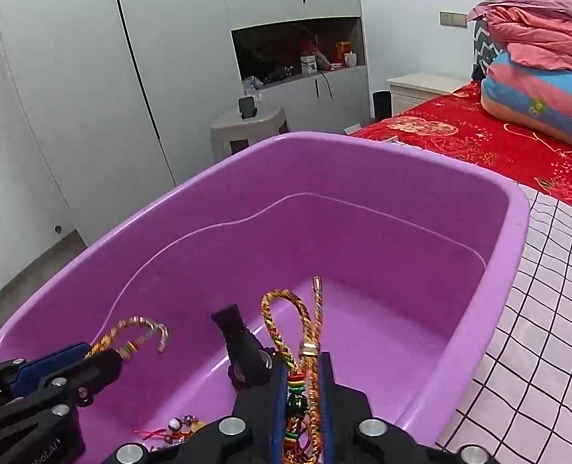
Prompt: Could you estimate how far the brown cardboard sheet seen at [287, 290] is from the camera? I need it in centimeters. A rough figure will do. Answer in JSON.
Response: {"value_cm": null}

